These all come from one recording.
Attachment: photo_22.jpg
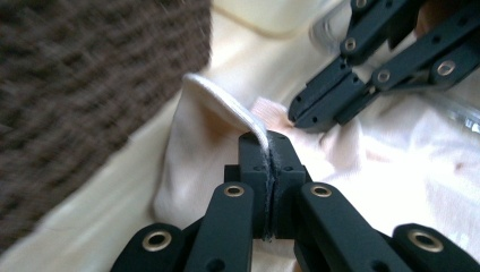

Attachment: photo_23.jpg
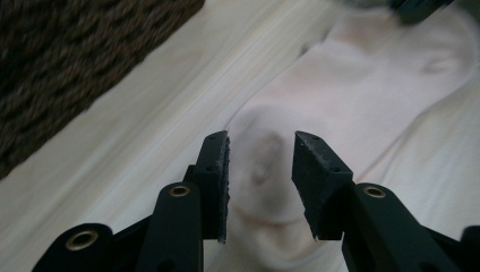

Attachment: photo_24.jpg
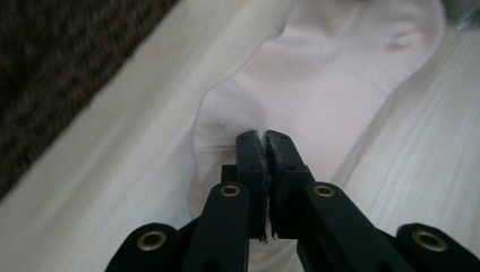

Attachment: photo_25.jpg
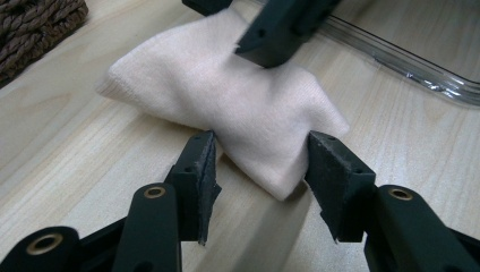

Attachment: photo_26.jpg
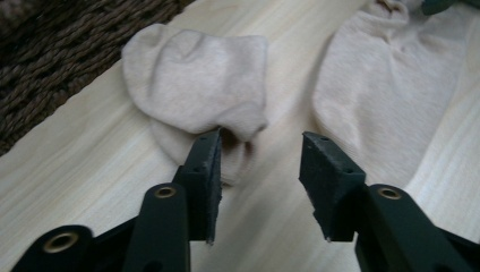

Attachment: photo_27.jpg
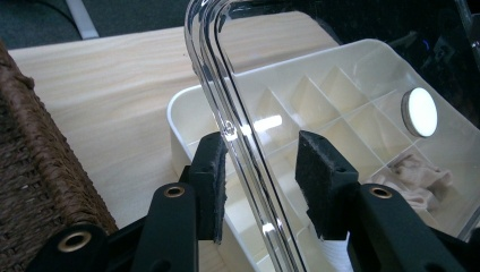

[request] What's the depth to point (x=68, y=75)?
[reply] approximately 25.6 centimeters
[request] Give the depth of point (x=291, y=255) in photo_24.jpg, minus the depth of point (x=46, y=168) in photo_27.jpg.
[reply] 3.1 centimeters
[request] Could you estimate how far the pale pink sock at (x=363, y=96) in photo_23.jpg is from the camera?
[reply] approximately 16.4 centimeters
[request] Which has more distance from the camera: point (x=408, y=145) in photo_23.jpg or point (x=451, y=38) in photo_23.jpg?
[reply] point (x=451, y=38) in photo_23.jpg
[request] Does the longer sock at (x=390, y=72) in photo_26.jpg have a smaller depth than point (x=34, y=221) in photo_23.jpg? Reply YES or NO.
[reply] NO
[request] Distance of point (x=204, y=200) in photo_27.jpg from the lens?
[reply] approximately 7.6 centimeters
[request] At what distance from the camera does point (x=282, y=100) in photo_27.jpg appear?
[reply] approximately 27.9 centimeters
